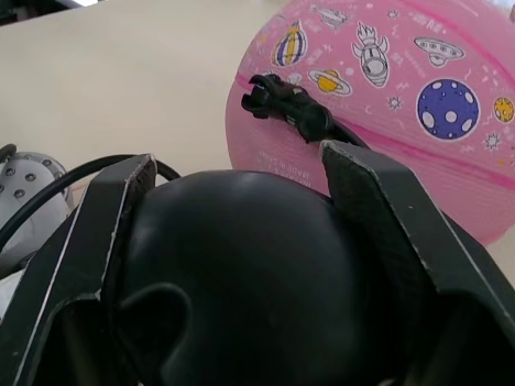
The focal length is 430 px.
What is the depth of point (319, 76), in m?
0.20
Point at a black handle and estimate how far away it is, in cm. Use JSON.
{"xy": [230, 283], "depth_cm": 6.2}
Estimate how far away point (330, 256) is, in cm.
6.5
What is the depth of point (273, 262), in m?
0.06
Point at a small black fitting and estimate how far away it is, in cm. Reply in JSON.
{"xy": [284, 102], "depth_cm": 18.3}
